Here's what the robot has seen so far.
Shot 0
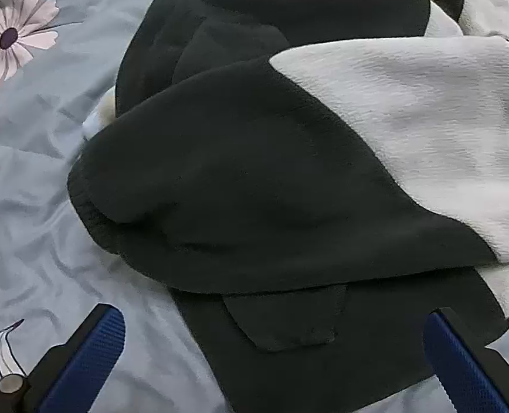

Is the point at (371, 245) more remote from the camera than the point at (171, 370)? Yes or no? No.
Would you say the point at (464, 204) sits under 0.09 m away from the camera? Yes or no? No.
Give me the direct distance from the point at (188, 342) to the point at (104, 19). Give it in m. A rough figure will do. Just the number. 0.33
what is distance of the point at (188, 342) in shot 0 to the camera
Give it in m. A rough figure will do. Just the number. 0.22
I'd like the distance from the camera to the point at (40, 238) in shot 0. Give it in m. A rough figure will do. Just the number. 0.25
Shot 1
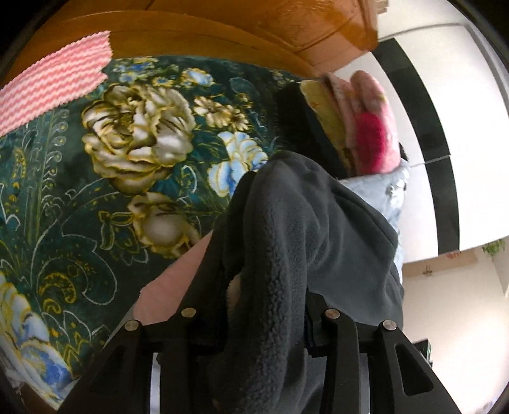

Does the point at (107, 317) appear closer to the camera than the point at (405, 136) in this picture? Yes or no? Yes.
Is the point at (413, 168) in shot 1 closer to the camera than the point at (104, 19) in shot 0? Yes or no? No.
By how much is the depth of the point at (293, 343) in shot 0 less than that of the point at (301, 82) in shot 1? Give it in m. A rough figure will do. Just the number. 0.23
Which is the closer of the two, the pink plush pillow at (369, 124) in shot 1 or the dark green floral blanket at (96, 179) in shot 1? dark green floral blanket
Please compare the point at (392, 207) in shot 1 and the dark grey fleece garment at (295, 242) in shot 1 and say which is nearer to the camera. dark grey fleece garment at (295, 242) in shot 1
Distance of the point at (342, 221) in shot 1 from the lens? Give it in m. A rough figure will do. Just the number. 0.16
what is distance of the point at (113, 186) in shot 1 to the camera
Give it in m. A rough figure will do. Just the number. 0.21
